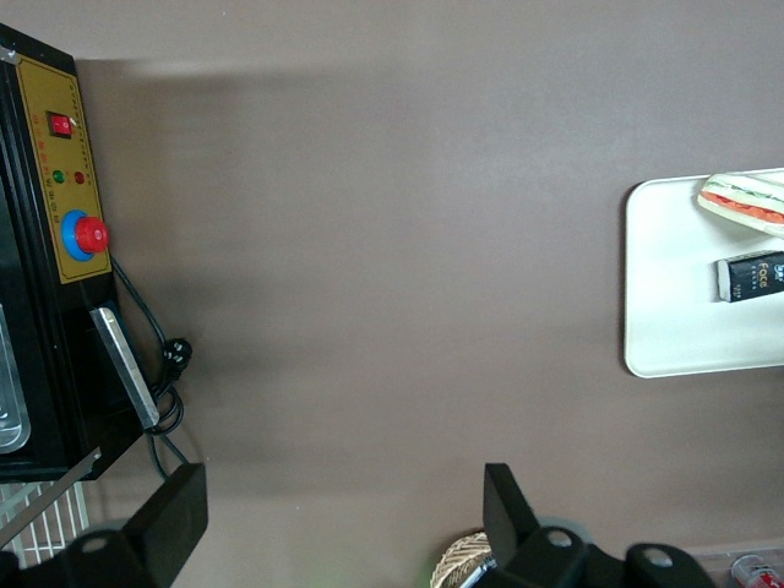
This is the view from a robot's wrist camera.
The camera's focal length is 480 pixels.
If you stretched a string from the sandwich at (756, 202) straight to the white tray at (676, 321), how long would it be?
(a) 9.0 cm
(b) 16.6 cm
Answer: b
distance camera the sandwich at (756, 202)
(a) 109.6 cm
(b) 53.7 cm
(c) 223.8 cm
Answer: b
